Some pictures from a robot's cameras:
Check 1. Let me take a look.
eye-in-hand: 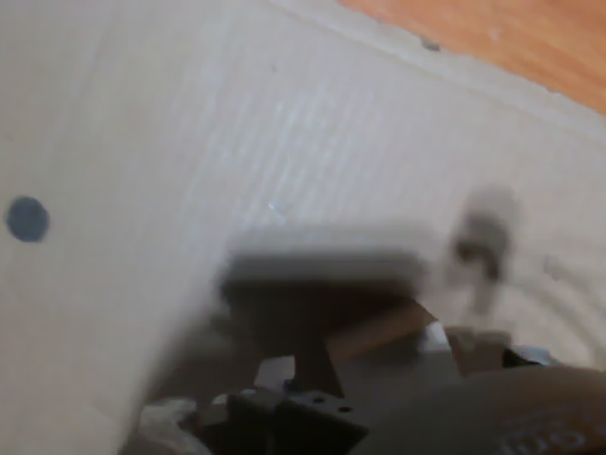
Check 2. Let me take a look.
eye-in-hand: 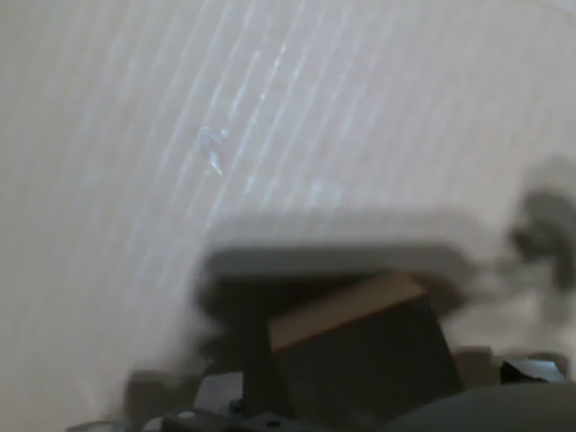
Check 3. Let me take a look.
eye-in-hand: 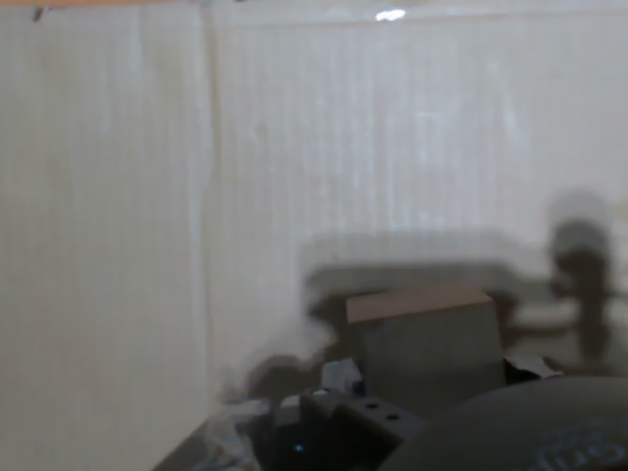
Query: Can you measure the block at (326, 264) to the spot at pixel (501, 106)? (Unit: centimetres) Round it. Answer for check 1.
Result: ~11 centimeters.
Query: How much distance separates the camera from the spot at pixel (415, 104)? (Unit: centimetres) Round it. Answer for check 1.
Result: ~26 centimeters.
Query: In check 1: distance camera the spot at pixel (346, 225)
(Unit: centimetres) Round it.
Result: ~27 centimeters.
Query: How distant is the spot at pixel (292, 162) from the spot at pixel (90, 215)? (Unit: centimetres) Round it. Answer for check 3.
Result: ~10 centimeters.
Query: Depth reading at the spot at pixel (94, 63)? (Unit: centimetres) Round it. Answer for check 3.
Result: ~29 centimeters.
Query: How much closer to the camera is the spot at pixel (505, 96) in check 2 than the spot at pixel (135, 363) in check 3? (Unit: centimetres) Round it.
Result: 5 centimeters.
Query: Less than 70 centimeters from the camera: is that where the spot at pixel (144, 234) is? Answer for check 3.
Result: Yep.
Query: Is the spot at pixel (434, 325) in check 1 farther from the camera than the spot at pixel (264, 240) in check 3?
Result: Nope.
